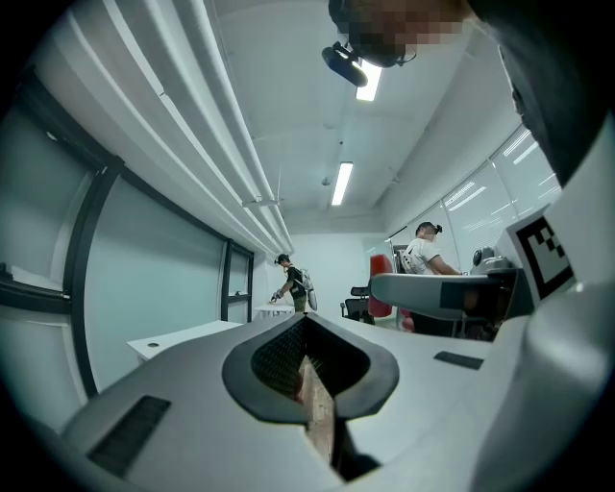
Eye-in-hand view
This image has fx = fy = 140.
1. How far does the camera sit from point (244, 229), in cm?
191.2 cm
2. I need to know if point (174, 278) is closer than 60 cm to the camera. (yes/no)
no
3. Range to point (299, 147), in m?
2.107 m
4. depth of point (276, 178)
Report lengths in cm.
274.2 cm
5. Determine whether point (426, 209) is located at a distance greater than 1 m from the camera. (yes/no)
yes
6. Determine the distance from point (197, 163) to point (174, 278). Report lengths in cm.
99.9 cm
